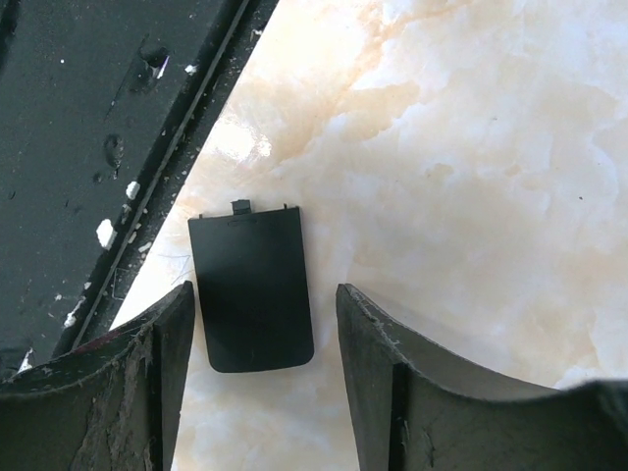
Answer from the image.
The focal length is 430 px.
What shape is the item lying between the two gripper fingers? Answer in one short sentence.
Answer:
It is a flat rectangle with rounded corners at one end and a small tab at the other.
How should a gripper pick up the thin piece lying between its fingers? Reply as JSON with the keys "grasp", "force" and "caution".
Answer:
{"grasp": "pinch it by its two long side edges", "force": "gentle", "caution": "avoid bending or snapping the small tab"}
What's the horizontal offset of the point at x=7, y=147 from the tool tip in this view (mm)? A rough figure will do. Use a full sentence.
Answer:
Measured sideways from the fingers, the position of the point at x=7, y=147 is 87 mm to the left.
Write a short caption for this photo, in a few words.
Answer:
Gripper reaching for a small cover
Measure the gap from the fingertips to the small cover at x=250, y=285. (in mm) A rough figure will do. Reply in plain English.
Answer:
Straight-line range from the fingertips to the small cover at x=250, y=285: 6 mm.
How far does the hand have to reach forward to get level with the point at x=7, y=147 (mm)? A rough figure will do. Use a full sentence.
Answer:
The fingertips would come level with the point at x=7, y=147 after a forward move of 35 mm.
